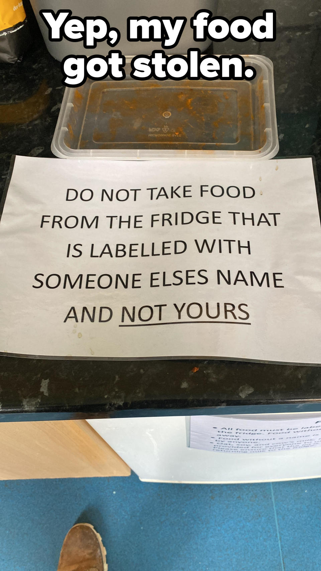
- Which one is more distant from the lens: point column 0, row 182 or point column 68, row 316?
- Point column 0, row 182 is the more distant one.
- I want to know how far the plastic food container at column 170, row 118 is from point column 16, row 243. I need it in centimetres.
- Looks like 19.9 centimetres.
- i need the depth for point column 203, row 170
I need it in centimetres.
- Maybe 41.6 centimetres.
